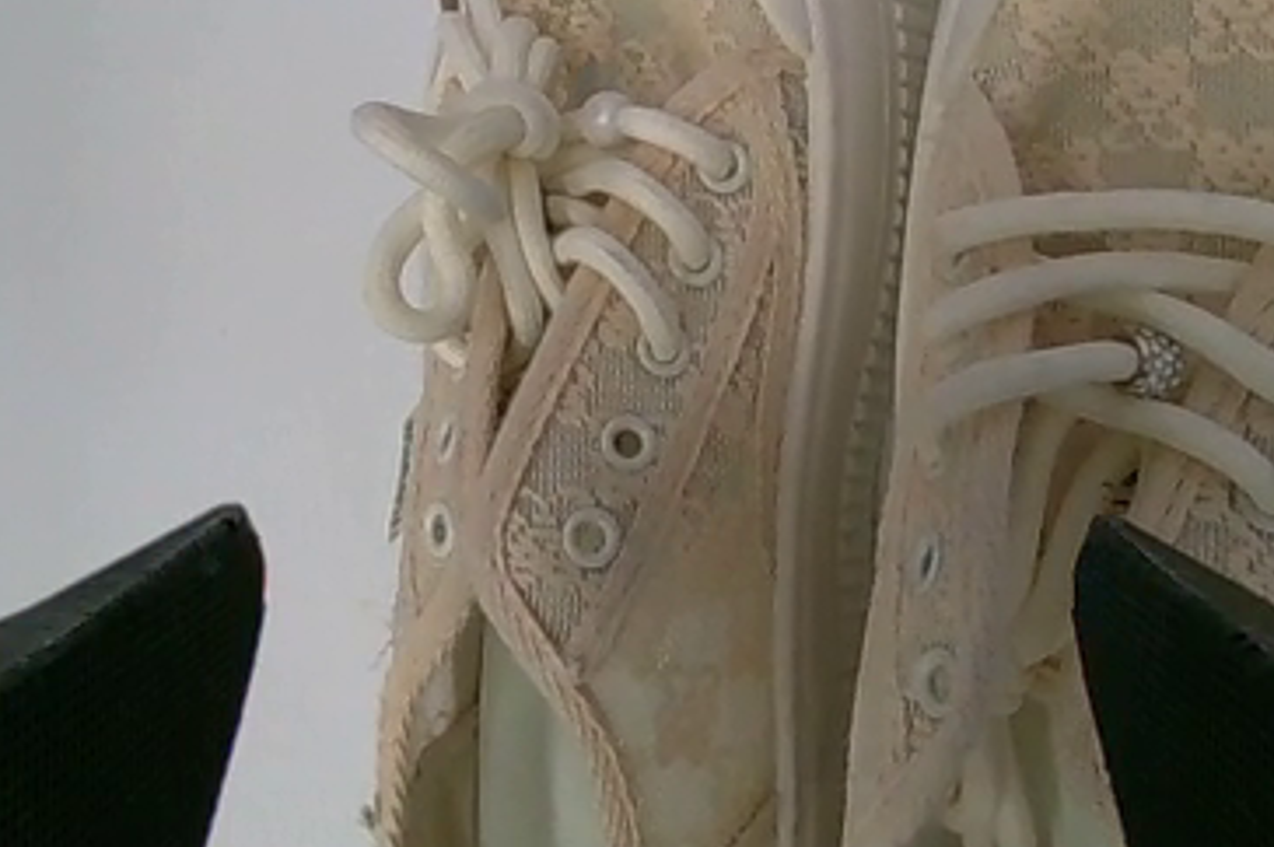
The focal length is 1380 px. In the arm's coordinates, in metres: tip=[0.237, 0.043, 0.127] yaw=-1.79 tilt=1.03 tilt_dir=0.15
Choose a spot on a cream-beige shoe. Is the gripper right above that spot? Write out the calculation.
Cream-beige shoe: at (638, 260)
Where the gripper would land: (851, 519)
Error right in the image ≈ -0.036 m
Error up in the image ≈ 0.038 m
Image right, in the arm's axes = (cos(yaw), sin(yaw)) = (cos(-1.79), sin(-1.79)) = (-0.217, -0.976)
Image up, in the arm's axes = (-sin(yaw), cos(yaw)) = (0.976, -0.217)
Move = error right * image right + error up * image up = -0.036 * (-0.217, -0.976) + 0.038 * (0.976, -0.217) = (0.045, 0.027) m
Target = tip + move = (0.237, 0.043) + (0.045, 0.027) = (0.282, 0.070) m
Distance to move = sqrt(0.045^2 + 0.027^2) = 0.052 m
Lined up (within 0.02 m)? 0.052 >= 0.02, so no
